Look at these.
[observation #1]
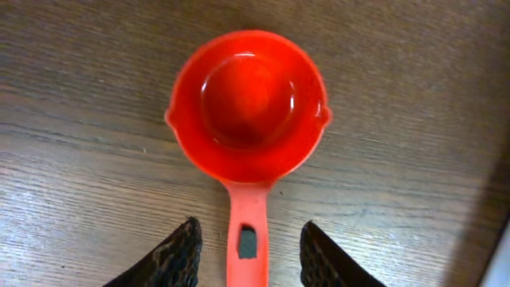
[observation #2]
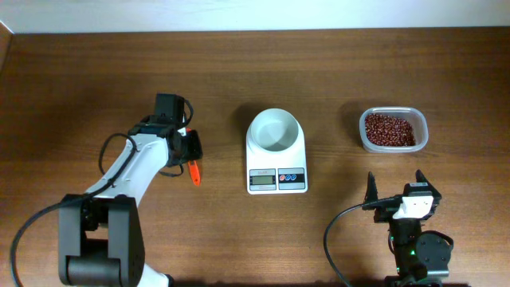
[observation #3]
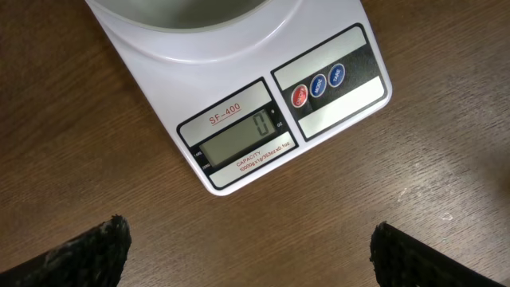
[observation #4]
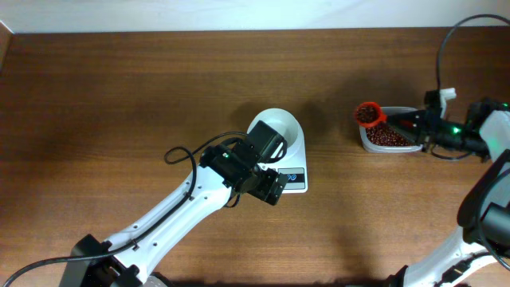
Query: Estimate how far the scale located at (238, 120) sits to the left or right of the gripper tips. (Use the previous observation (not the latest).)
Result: 1 cm to the left
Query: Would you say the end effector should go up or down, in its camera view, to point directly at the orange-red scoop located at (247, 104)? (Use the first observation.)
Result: up
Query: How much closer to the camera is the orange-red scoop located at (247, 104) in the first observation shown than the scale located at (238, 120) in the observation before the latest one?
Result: 5 cm
